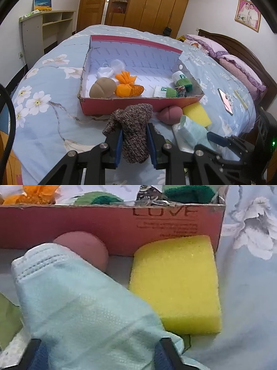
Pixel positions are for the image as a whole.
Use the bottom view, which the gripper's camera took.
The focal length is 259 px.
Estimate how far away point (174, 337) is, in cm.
11.8
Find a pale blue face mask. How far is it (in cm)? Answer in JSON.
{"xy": [98, 323], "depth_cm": 11.7}
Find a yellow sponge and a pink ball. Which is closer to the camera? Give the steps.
Yellow sponge: pixel (175, 285), depth ≈ 14.7 cm
Pink ball: pixel (83, 248), depth ≈ 17.1 cm
Compare the depths: 14.7 < 17.1
Closer to the camera: yellow sponge
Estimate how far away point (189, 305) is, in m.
0.134
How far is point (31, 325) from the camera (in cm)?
12.4
